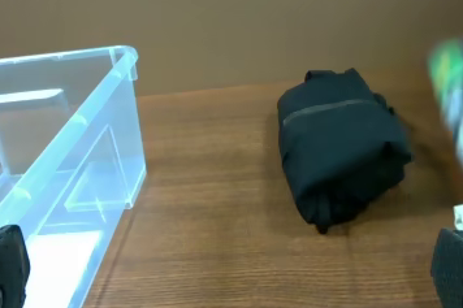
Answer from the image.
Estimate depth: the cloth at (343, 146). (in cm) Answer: 34 centimetres.
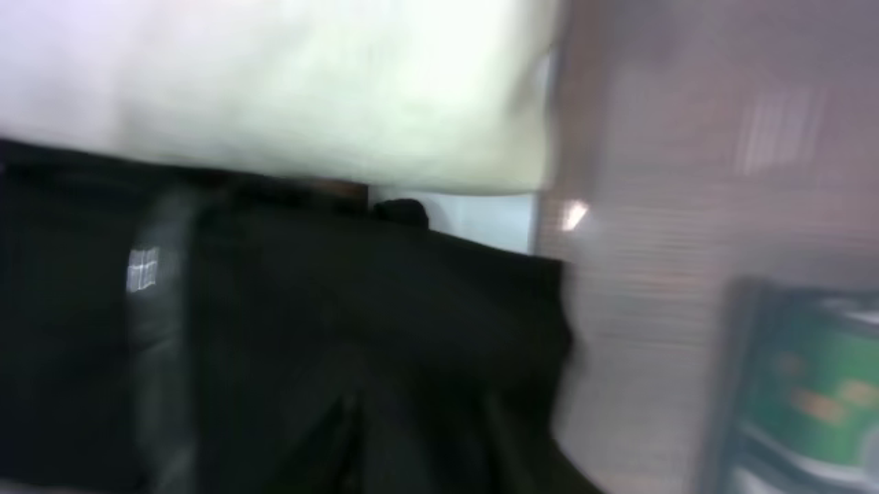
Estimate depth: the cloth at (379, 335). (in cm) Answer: 12 centimetres.
